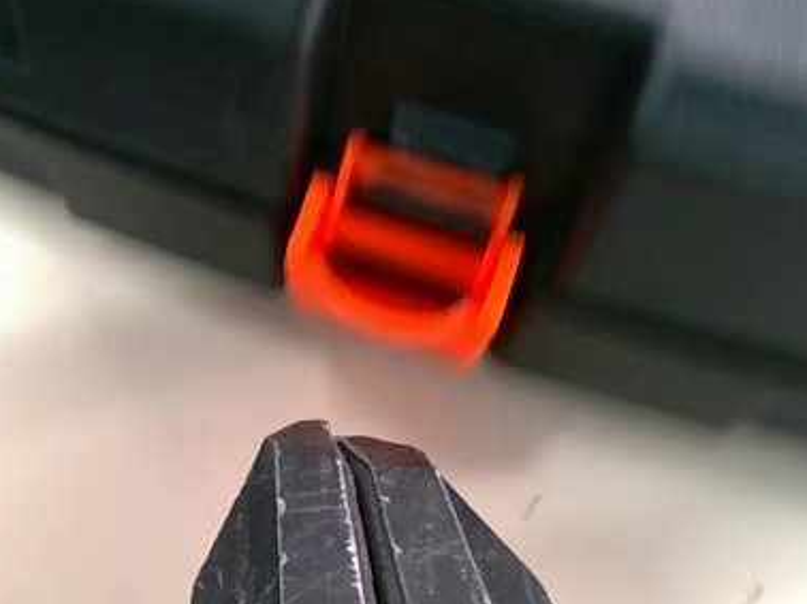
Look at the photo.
Width across the small orange latch at pixel (404, 248), please. I'd say 29 millimeters.
